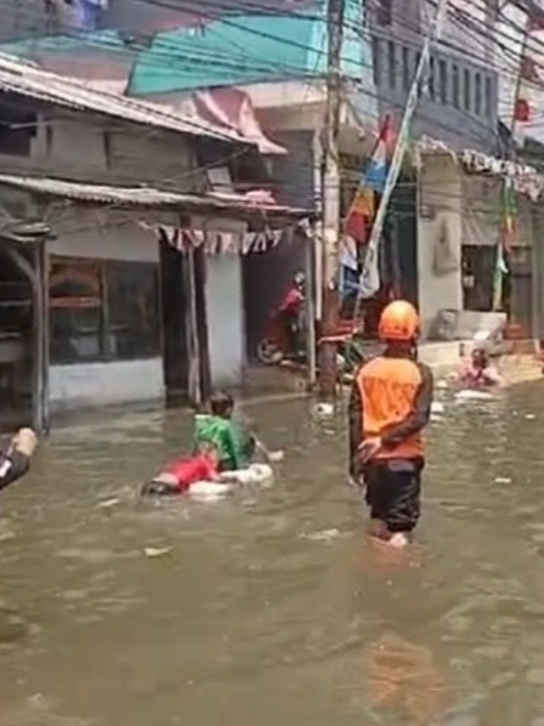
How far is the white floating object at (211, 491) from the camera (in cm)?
1114.1
